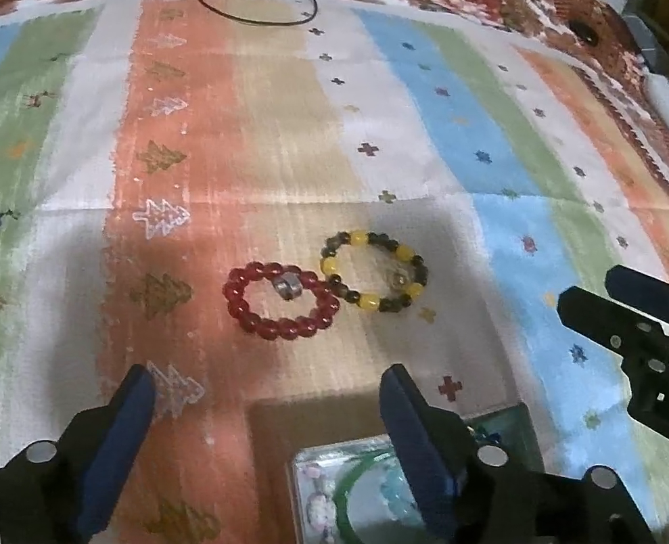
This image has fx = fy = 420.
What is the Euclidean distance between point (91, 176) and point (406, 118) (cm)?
32.2 cm
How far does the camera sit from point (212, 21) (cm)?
45.1 cm
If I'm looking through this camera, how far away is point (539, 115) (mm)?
538 mm
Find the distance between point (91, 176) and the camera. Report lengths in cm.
29.1 cm
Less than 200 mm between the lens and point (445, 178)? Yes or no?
No
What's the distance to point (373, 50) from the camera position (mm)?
498 mm
